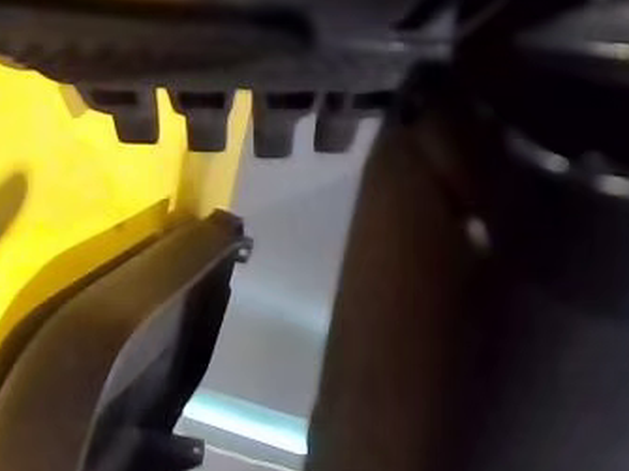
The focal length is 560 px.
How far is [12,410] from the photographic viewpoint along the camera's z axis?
6.70 inches

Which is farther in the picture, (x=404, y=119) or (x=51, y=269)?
(x=51, y=269)

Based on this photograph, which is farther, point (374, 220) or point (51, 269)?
point (51, 269)

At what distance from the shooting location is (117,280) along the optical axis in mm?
202

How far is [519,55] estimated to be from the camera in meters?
0.06

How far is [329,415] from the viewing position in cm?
7.4

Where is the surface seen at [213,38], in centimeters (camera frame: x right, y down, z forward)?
(-1.1, -2.1, 5.6)

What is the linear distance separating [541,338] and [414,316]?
1.2 cm

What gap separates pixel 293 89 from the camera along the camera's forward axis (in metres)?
0.07

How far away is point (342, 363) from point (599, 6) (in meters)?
0.05

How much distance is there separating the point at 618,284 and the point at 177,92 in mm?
62

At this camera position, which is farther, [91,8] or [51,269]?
[51,269]

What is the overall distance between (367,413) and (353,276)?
0.01 metres

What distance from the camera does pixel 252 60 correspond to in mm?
64

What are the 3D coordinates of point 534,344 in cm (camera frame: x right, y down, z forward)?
(1.8, 0.9, 5.0)

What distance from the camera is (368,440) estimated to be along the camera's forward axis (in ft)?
0.21

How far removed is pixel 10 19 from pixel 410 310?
4.9 cm

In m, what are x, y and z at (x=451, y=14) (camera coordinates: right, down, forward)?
(0.013, -0.022, 0.056)

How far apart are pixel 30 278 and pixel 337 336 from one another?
0.14 m

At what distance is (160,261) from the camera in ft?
0.72

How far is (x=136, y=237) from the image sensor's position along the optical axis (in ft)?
0.81
